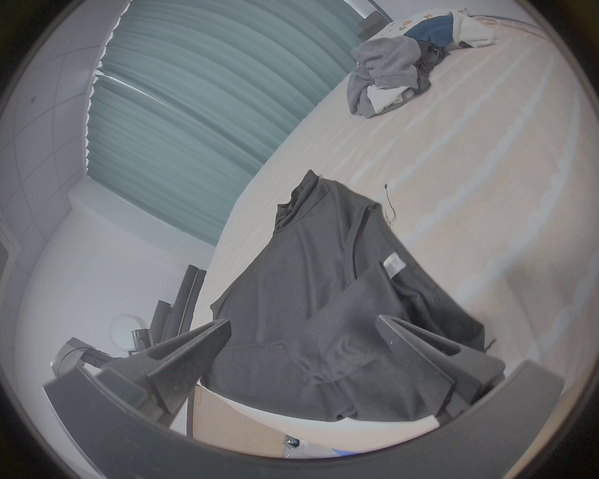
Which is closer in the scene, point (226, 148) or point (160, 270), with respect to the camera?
point (226, 148)

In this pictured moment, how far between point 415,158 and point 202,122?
181.5cm

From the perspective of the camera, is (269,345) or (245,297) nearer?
(269,345)

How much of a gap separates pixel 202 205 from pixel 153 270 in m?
1.20

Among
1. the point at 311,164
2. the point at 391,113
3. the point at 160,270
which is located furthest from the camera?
the point at 160,270

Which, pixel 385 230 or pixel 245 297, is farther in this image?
pixel 245 297

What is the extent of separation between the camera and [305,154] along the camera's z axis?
54.0cm

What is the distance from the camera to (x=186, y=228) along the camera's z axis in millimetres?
2186

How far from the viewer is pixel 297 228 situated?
33.0 cm

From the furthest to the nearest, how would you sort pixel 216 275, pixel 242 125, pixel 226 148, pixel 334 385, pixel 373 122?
pixel 226 148 > pixel 242 125 > pixel 216 275 > pixel 373 122 > pixel 334 385

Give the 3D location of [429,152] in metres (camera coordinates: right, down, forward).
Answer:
(0.175, -0.117, 0.164)

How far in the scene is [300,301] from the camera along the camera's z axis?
23.0 centimetres

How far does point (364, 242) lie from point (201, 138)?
73.34 inches

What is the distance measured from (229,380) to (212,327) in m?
0.33

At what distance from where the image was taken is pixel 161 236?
1.95 meters

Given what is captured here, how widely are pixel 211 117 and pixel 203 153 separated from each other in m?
0.40

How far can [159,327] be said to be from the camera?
1.48 meters

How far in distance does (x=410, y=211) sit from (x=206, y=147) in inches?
74.01

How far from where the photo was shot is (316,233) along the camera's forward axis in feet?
0.91

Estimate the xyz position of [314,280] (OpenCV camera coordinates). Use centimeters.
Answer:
(2.2, 5.9, 22.9)

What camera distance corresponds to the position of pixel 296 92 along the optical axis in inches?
42.95

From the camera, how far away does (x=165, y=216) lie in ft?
6.42

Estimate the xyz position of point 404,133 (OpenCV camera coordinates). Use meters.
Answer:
(0.176, -0.177, 0.211)
